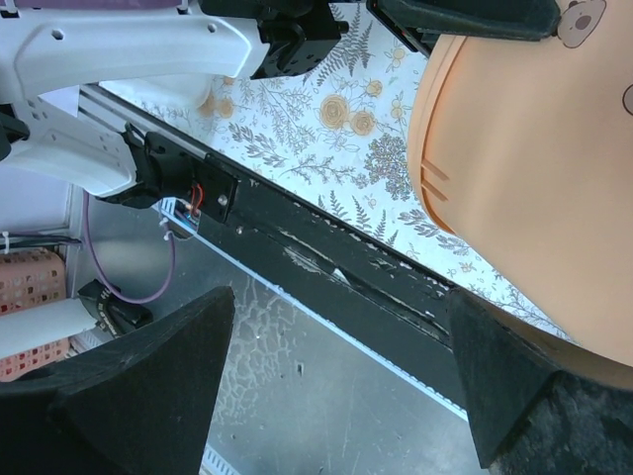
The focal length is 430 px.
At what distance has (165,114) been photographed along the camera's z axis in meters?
0.669

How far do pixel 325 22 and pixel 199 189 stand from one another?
14.22 inches

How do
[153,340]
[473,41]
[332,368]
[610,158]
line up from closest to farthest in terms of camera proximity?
[153,340], [610,158], [473,41], [332,368]

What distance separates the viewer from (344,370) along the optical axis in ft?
1.802

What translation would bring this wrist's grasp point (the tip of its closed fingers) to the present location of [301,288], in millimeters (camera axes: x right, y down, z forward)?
(-27, 48, 421)

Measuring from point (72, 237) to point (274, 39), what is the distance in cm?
73.1

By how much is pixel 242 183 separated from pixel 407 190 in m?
0.243

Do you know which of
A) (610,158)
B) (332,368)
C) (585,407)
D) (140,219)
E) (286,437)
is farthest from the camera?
(140,219)

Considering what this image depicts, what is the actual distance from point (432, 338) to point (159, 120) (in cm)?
52.0

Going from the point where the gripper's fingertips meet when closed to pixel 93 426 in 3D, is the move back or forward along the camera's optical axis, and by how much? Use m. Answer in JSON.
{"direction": "back", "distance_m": 0.080}

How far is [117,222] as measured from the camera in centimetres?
78.1

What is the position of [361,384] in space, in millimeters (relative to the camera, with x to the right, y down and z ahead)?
(58, 187, 538)

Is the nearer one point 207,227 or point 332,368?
point 332,368

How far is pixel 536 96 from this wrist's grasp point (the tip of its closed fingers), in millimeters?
134

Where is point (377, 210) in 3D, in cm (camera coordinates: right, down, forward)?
(7.1, -3.1, 49.3)

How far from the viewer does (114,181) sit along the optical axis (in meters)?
0.506

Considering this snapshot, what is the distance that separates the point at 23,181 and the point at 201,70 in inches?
24.71

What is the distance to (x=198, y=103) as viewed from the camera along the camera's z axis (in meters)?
0.625

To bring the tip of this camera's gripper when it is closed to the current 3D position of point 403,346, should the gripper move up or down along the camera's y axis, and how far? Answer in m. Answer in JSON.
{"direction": "down", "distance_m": 0.109}

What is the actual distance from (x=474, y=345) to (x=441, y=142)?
0.499ft

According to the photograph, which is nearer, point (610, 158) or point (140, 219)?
point (610, 158)

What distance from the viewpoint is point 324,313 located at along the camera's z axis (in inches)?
21.79

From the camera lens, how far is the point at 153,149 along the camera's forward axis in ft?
2.212

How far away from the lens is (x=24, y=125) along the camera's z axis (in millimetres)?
345

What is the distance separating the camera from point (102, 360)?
8.4cm

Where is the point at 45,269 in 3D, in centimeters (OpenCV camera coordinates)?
(-53.6, 6.4, 87.5)
